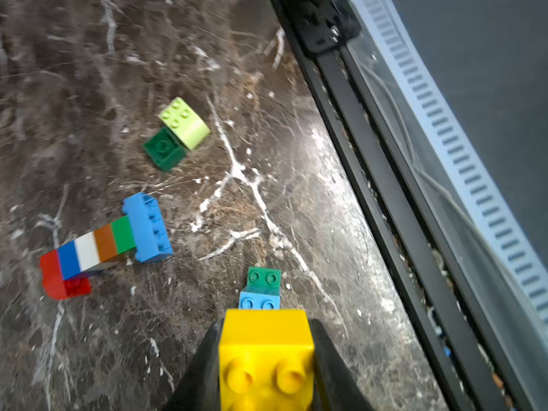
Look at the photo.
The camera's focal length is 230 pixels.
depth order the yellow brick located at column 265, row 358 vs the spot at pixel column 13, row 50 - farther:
the spot at pixel column 13, row 50
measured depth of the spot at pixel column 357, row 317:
23.2 centimetres
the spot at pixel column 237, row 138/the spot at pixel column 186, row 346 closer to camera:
the spot at pixel column 186, row 346
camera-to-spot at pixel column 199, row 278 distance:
24.1 centimetres
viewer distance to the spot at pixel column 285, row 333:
8.1 centimetres
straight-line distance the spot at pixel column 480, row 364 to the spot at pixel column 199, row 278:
27.3 centimetres
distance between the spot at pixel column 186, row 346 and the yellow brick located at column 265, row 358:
19.5 centimetres
